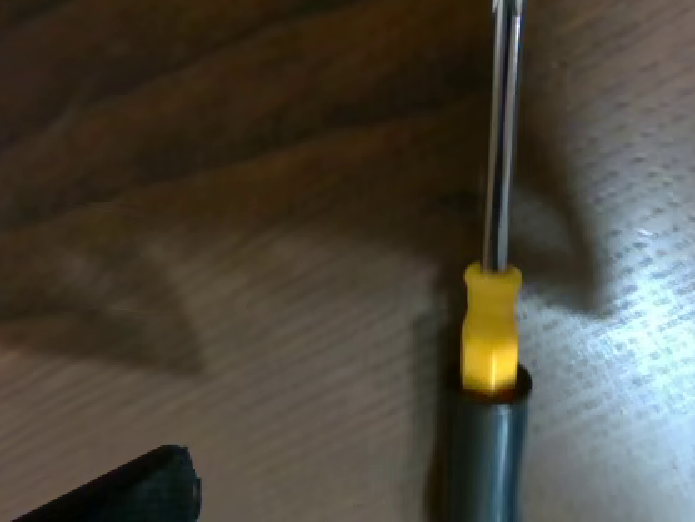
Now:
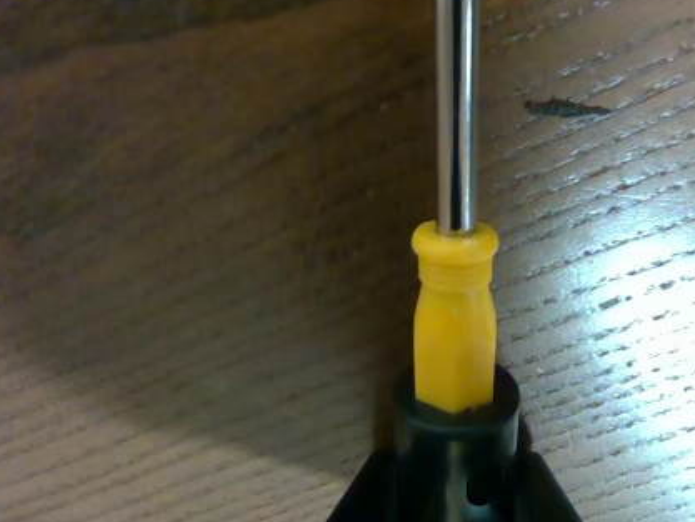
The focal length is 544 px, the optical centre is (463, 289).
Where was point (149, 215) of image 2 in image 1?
[181, 290]
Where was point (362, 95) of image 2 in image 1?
[323, 199]
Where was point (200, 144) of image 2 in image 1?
[215, 239]
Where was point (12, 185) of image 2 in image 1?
[84, 278]
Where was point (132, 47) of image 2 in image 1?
[166, 183]
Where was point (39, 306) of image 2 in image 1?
[102, 360]
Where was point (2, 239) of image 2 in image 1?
[76, 315]
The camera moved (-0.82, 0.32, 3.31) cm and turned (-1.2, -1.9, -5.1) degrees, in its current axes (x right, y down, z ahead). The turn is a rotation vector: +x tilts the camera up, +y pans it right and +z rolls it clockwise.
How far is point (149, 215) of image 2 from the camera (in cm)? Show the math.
Same point in image 1: (181, 290)
Lens distortion: small
With the camera's turn undone = (181, 290) rotated by (1.2, 1.9, 5.1) degrees = (205, 255)
Parallax in x = 205 - 149 = 56 px
Pixels from centre = 205 - 463 = -258 px
Depth = (focal length * move right - pixels from centre * move ahead) / parallax = (544 * (-0.82) - (-258) * 3.31) / 56 = (-446.08 - (-853.98)) / 56 = 407.9 / 56 = 7.3 cm
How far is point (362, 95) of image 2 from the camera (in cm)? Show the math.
Same point in image 1: (323, 199)
Lens distortion: small
With the camera's turn undone = (323, 199) rotated by (1.2, 1.9, 5.1) degrees = (351, 177)
Parallax in y = 177 - 95 = 82 px
Pixels from centre = 177 - 289 = -112 px
Depth = (focal length * move down - pixels from centre * move ahead) / parallax = (544 * 0.32 - (-112) * 3.31) / 82 = (174.08 - (-370.72)) / 82 = 544.8 / 82 = 6.6 cm
